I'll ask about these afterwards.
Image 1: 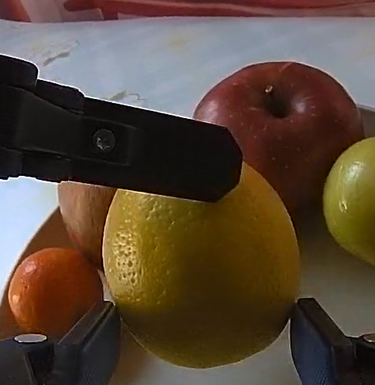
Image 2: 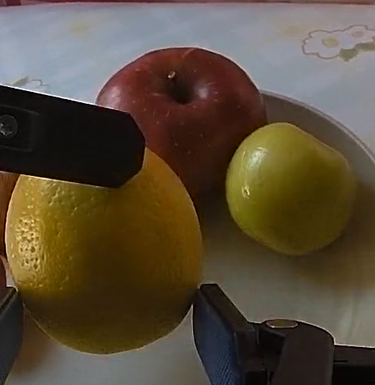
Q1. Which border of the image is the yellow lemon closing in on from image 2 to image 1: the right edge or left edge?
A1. Right edge

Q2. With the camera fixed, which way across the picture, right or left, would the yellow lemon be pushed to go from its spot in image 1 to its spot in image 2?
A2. Left

